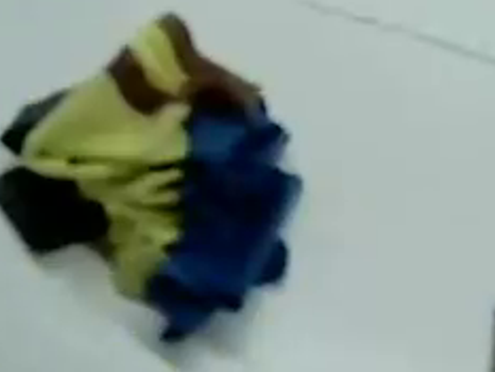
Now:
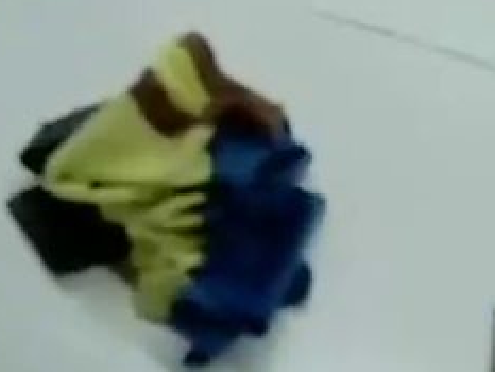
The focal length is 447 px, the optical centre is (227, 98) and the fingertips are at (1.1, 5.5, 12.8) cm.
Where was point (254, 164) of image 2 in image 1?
[231, 142]
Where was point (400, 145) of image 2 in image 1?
[380, 128]
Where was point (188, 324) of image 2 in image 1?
[164, 300]
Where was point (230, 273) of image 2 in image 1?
[206, 249]
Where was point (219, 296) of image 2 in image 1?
[196, 272]
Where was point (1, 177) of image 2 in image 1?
out of view
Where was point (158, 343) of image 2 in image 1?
[136, 319]
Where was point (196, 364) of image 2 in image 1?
[173, 340]
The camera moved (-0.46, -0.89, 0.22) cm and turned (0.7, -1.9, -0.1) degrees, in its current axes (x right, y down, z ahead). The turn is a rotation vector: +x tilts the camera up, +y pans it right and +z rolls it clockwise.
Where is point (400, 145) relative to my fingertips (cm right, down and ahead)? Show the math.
In image 1: (380, 128)
Lens distortion: too large to triangulate
Depth by eye ~ 33.1 cm
Right of the camera ~ 13.6 cm
Down from the camera ~ 3.7 cm
From the fingertips = (right, down, depth) - fingertips = (13.6, 3.7, 33.1) - (1.1, 5.5, 12.8) = (12.5, -1.8, 20.3) cm
Between the fingers? no
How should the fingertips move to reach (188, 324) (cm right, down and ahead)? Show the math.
In image 1: (164, 300)
Lens distortion: too large to triangulate
Depth by eye ~ 18.2 cm
Right of the camera ~ -1.8 cm
Down from the camera ~ 10.1 cm
From the fingertips = (right, down, depth) - fingertips = (-1.8, 10.1, 18.2) - (1.1, 5.5, 12.8) = (-2.9, 4.6, 5.4) cm
Between the fingers? no
